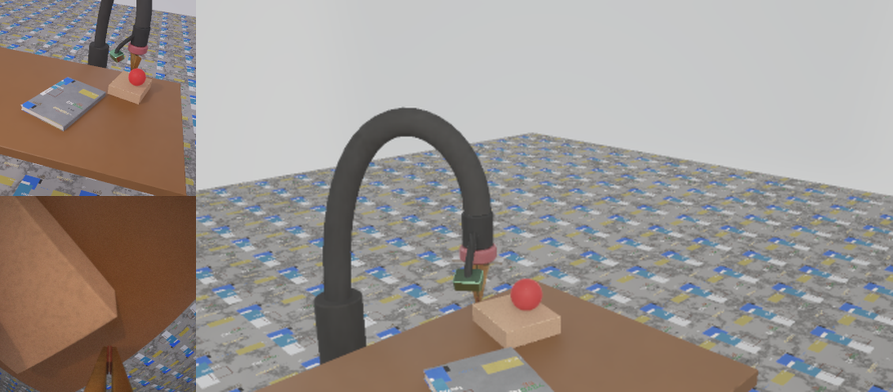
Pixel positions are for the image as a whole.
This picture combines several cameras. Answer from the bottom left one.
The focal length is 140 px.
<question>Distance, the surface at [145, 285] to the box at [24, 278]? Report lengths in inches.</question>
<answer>About 2.9 inches.</answer>
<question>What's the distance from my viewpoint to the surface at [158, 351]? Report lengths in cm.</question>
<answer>106.6 centimetres or so.</answer>
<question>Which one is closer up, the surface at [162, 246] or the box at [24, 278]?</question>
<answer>I'd say the box at [24, 278].</answer>
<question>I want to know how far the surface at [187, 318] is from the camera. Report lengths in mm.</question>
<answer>907 millimetres or so.</answer>
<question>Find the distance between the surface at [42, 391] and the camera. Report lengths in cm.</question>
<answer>Looks like 16.7 centimetres.</answer>
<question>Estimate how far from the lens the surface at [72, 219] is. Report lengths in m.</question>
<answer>Its depth is about 0.074 metres.</answer>
